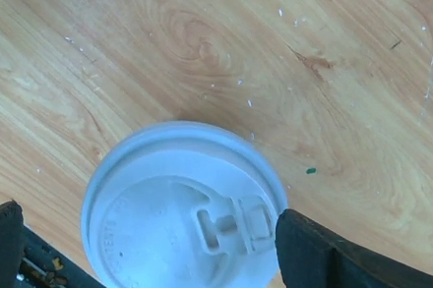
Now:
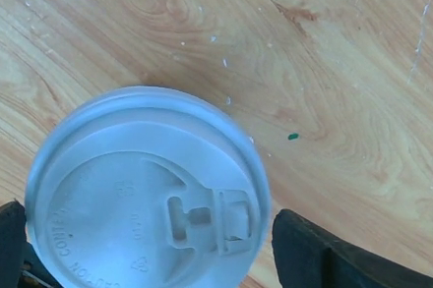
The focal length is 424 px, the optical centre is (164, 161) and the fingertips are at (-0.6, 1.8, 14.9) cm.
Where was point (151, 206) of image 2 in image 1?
[184, 220]
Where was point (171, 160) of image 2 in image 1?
[202, 182]
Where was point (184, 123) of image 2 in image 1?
[211, 151]
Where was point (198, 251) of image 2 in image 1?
[230, 254]
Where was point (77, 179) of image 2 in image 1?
[124, 200]
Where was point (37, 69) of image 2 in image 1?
[86, 104]
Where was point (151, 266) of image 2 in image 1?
[192, 273]
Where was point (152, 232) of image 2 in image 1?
[188, 243]
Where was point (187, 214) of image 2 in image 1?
[215, 223]
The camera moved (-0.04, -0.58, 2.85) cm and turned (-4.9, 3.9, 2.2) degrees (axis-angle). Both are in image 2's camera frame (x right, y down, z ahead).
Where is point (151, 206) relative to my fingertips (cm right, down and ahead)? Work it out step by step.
Same point in image 1: (184, 220)
Lens distortion: small
Without the rotation = (184, 220) rotated by (4.9, -3.9, -2.2) degrees = (157, 183)
Shift in y = 183 - 206 = -23 px
Pixels from centre = 183 - 161 = 22 px
Depth = (focal length * move down - pixels from centre * move ahead) / shift = (424 * (-0.58) - 22 * 2.85) / (-23) = (-245.92 - 62.7) / (-23) = -308.62 / (-23) = 13.4 cm
Right of the camera = (x - centre x) * depth / focal length = (151 - 164) * 13.4 / 424 = -0.4 cm
Down from the camera = (y - centre y) * depth / focal length = (206 - 161) * 13.4 / 424 = 1.4 cm
From the fingertips = (right, down, depth) - fingertips = (-0.4, 1.4, 13.4) - (-0.6, 1.8, 14.9) = (0.2, -0.4, -1.5) cm
Between the fingers? maybe
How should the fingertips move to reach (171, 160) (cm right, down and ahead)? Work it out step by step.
Same point in image 1: (202, 182)
Lens distortion: small
Without the rotation = (202, 182) rotated by (4.9, -3.9, -2.2) degrees = (173, 145)
Shift in y = 145 - 160 = -15 px
Pixels from centre = 145 - 161 = -16 px
Depth = (focal length * move down - pixels from centre * move ahead) / shift = (424 * (-0.58) - (-16) * 2.85) / (-15) = (-245.92 - (-45.6)) / (-15) = -200.32 / (-15) = 13.4 cm
Right of the camera = (x - centre x) * depth / focal length = (171 - 164) * 13.4 / 424 = 0.2 cm
Down from the camera = (y - centre y) * depth / focal length = (160 - 161) * 13.4 / 424 = 0.0 cm
From the fingertips = (right, down, depth) - fingertips = (0.2, 0.0, 13.4) - (-0.6, 1.8, 14.9) = (0.8, -1.8, -1.5) cm
Between the fingers? no
